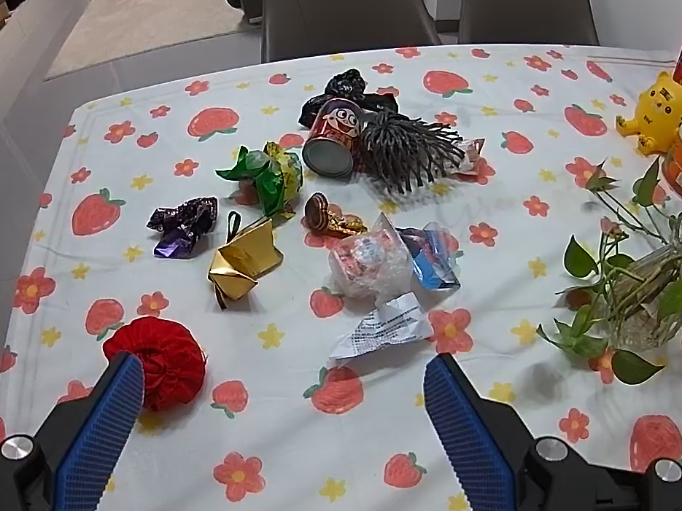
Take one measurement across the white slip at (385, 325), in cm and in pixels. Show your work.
True size ≈ 8.1 cm
Opposite edges: (338, 340), (424, 314)
Size in pixels = √((424 − 338)² + (340 − 314)²) = 90 px
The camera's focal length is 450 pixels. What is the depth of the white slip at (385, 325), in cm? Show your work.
Distance from the camera = focal length × true size / size in pixels = 450 × 8.1 / 90 = 40.5 cm
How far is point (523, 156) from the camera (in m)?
0.544
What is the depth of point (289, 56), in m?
1.056
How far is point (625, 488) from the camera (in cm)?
6.6
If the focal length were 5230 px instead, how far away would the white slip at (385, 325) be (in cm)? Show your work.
Distance from the camera = focal length × true size / size in pixels = 5230 × 8.1 / 90 = 470.7 cm
